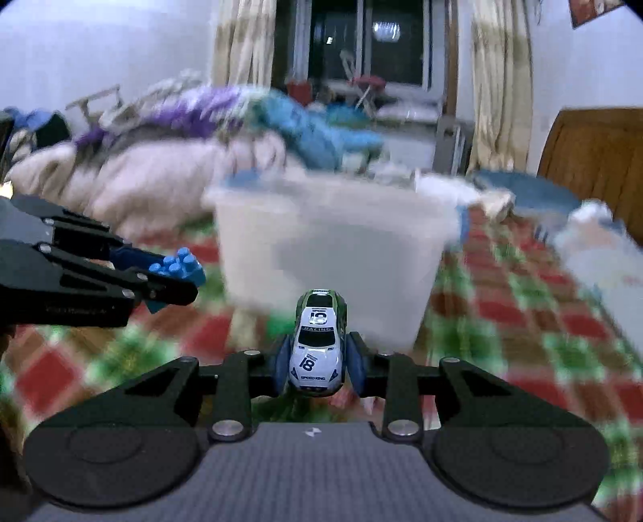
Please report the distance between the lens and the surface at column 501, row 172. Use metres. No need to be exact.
1.11 metres
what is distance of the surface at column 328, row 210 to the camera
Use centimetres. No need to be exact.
26 centimetres
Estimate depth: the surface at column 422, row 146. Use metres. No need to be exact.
2.00 metres
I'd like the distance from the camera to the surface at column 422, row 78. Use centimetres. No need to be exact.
219 centimetres
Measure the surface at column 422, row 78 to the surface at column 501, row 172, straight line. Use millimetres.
1687 millimetres
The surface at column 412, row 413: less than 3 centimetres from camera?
no
